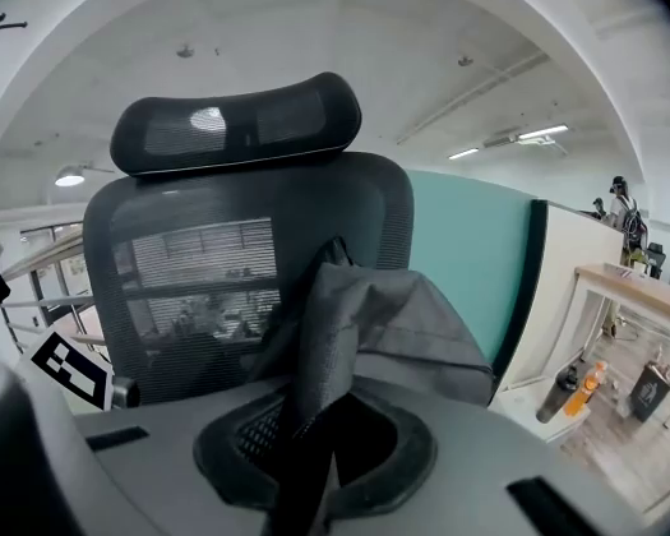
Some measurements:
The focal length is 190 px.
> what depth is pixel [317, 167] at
About 25.9 centimetres.
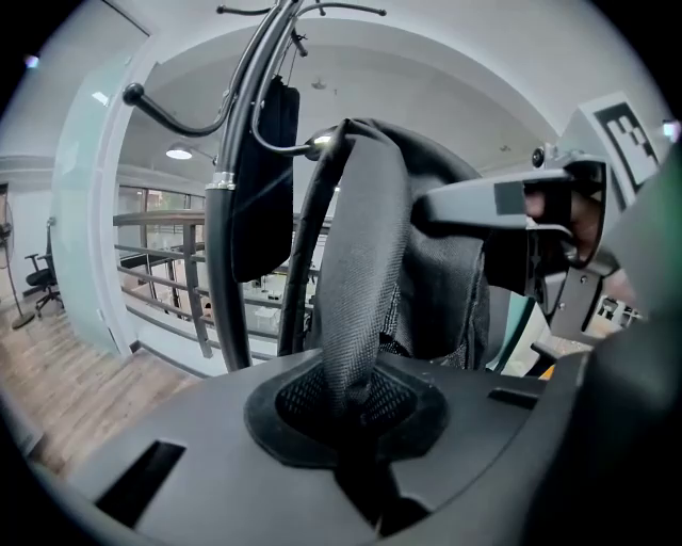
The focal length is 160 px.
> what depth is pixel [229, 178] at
About 15.1 centimetres.
